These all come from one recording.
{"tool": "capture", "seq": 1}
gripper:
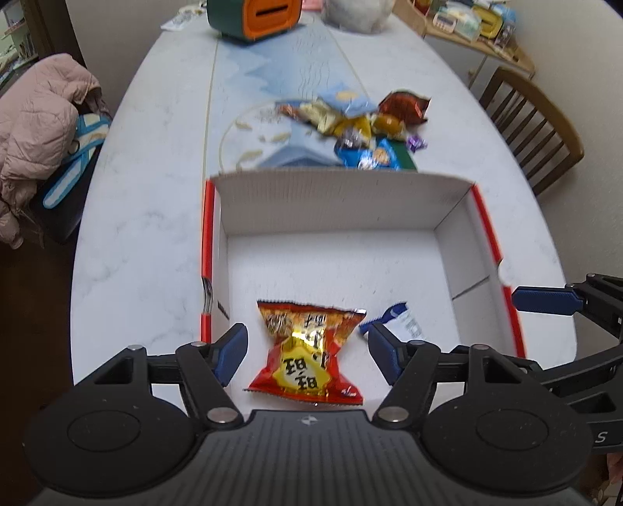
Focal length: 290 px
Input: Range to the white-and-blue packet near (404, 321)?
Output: 30.7 centimeters
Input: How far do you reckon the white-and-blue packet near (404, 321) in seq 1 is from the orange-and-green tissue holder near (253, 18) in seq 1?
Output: 65.9 centimeters
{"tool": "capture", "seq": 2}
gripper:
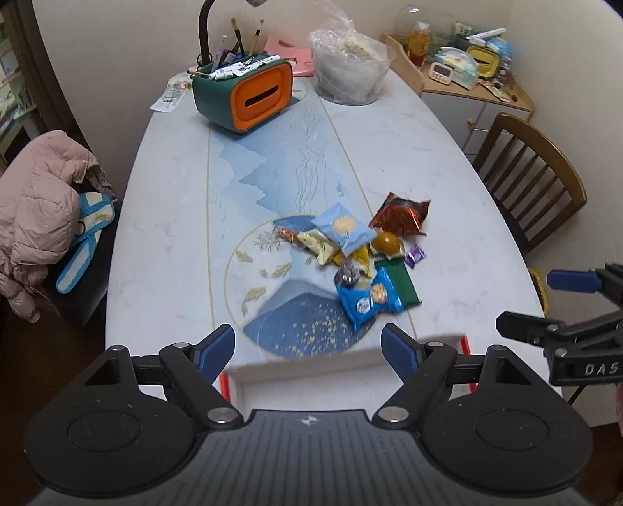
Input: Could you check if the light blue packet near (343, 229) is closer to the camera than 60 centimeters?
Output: yes
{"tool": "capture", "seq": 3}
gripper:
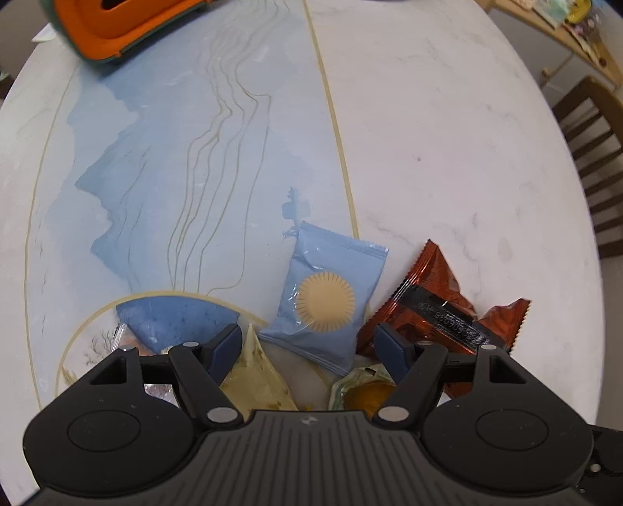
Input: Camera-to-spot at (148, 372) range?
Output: 8.3 centimeters
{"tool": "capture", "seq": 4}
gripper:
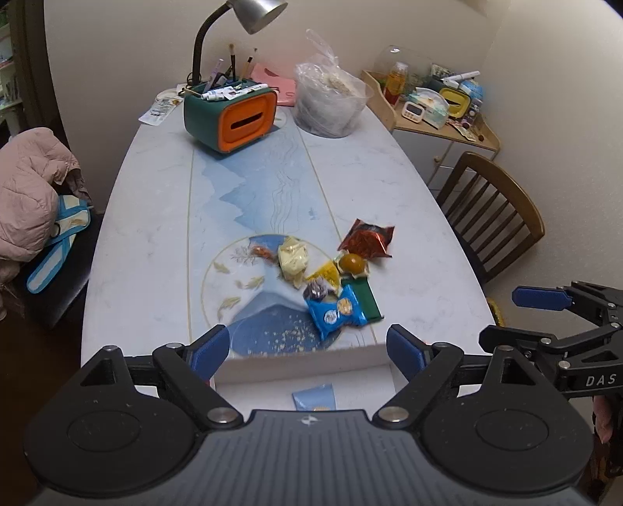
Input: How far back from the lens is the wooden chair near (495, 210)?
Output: 100.4 centimeters
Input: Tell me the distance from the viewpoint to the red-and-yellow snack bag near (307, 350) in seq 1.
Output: 23.5 centimeters
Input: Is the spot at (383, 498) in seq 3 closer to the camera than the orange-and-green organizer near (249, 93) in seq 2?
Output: yes
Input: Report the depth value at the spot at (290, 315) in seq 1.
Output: 26.3 centimeters
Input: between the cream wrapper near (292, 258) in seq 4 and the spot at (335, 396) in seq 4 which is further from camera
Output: the cream wrapper near (292, 258) in seq 4
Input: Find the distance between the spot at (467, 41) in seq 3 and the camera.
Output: 25.7 centimeters
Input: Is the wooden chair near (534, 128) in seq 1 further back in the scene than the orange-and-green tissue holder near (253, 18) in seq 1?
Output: yes
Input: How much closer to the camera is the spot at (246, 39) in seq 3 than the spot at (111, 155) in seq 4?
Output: 79.1 centimeters
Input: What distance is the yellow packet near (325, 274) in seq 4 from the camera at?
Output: 47.8 centimeters
